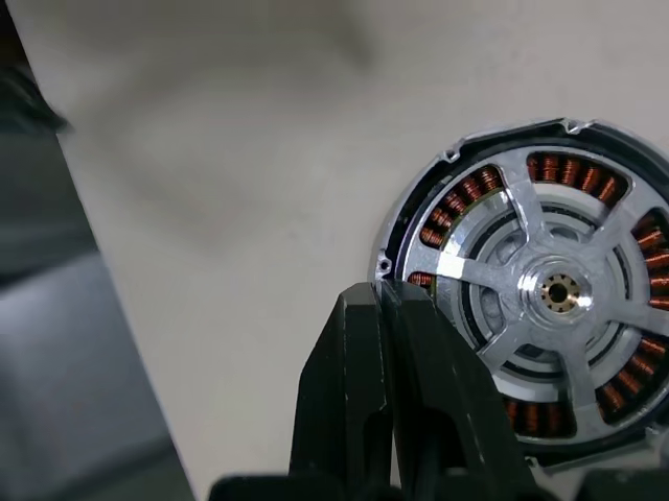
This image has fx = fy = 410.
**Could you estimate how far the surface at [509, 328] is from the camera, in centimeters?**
approx. 12.2 cm

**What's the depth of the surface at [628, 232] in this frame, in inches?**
approx. 4.9 in

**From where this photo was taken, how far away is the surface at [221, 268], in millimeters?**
approx. 148 mm

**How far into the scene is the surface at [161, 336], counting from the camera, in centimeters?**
approx. 14.6 cm

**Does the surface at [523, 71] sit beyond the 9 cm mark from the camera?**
yep

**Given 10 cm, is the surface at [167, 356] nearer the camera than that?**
nope

